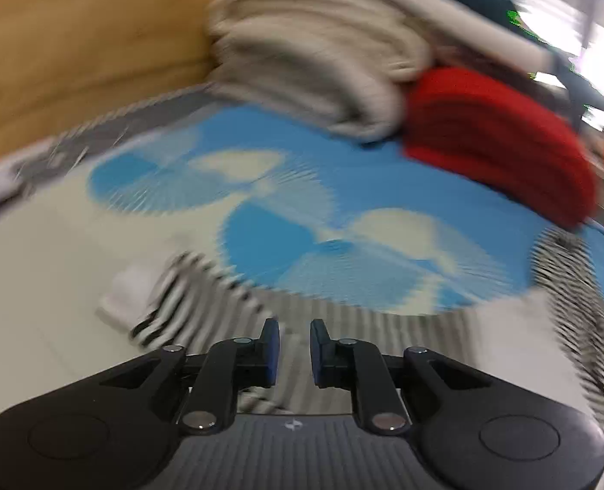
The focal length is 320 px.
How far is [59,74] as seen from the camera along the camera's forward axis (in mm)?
481

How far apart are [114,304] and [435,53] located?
2.725 feet

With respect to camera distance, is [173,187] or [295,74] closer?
[173,187]

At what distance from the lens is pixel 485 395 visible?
61mm

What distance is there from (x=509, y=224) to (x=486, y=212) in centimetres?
5.9

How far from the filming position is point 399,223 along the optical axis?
502 mm

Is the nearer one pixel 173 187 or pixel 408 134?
pixel 173 187

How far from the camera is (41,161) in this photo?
1.522ft

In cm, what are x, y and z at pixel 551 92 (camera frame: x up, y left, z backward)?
(38.4, -62.7, -55.3)

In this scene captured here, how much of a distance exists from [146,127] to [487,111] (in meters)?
0.741

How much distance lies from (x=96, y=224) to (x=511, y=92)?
33.13 inches

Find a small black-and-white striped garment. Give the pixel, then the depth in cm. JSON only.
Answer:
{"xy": [202, 303], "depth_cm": 29.7}

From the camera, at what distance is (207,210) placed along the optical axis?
0.454 m

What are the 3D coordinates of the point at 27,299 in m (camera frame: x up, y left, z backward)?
(-0.064, 0.326, -0.272)

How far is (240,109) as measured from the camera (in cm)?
72.6

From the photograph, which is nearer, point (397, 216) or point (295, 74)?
point (397, 216)

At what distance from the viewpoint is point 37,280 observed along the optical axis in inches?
11.67

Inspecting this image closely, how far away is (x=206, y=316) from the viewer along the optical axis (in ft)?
0.940
